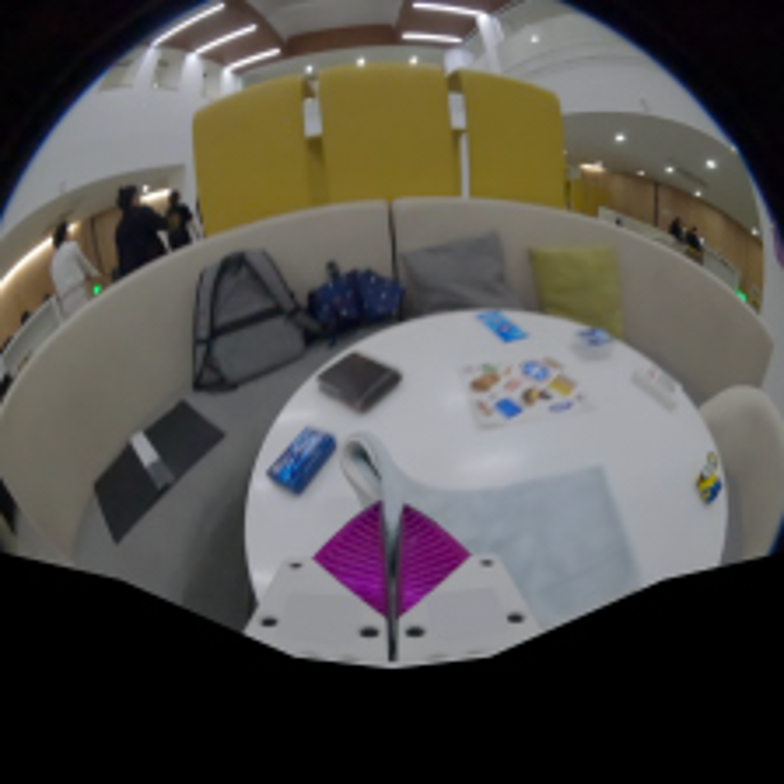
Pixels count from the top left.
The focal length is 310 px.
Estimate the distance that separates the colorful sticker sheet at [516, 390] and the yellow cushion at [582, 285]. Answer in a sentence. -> The yellow cushion at [582, 285] lies at a distance from the colorful sticker sheet at [516, 390] of about 87.3 cm.
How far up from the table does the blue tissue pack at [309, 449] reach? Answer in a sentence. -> The blue tissue pack at [309, 449] rises 2.4 cm from the table.
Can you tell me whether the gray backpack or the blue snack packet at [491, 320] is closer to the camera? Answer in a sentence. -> Of the gray backpack and the blue snack packet at [491, 320], the lower depth value goes to the blue snack packet.
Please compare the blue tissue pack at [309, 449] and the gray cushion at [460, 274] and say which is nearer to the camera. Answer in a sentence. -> Of the blue tissue pack at [309, 449] and the gray cushion at [460, 274], the camera is closer to the blue tissue pack.
